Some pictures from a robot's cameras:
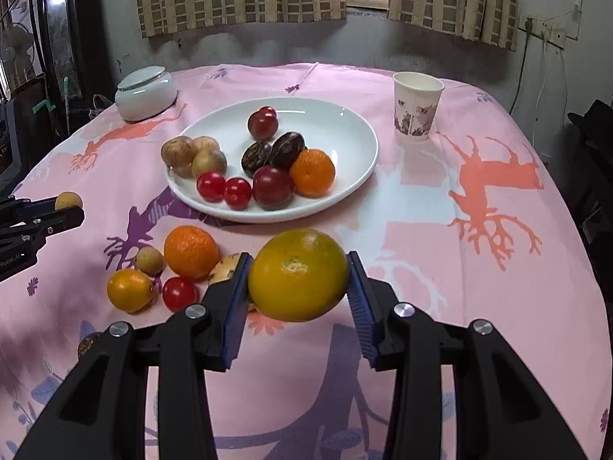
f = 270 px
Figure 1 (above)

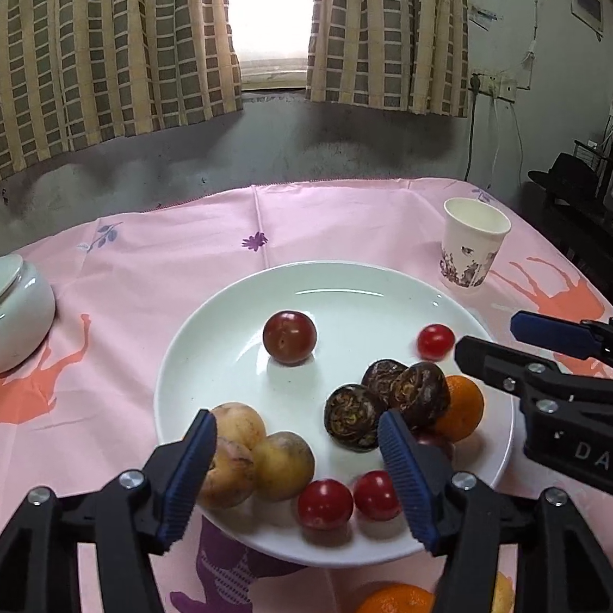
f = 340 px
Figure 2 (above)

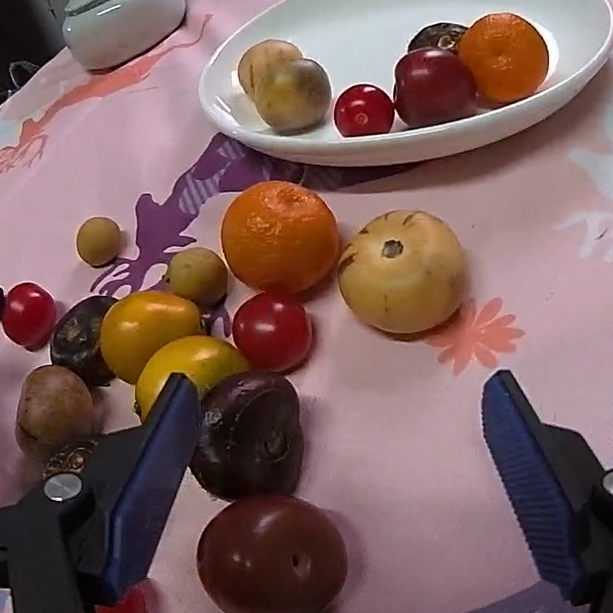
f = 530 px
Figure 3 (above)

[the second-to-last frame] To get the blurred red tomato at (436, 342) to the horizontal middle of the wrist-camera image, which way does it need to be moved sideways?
Left
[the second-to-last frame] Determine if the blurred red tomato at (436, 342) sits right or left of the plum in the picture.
Right
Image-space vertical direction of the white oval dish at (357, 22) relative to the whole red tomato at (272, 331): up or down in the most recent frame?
Up
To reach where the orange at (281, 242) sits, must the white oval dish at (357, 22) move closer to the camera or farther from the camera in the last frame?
Closer
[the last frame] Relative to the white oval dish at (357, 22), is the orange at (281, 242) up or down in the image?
Down
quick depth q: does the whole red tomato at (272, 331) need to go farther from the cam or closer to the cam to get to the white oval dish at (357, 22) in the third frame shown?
Farther
